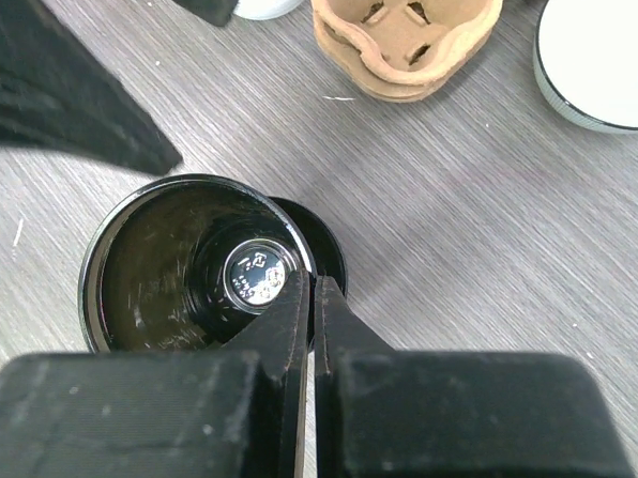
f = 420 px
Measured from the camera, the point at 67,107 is 3.7 in away.
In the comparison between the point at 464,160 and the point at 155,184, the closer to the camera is the point at 155,184.
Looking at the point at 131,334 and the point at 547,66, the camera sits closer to the point at 131,334.
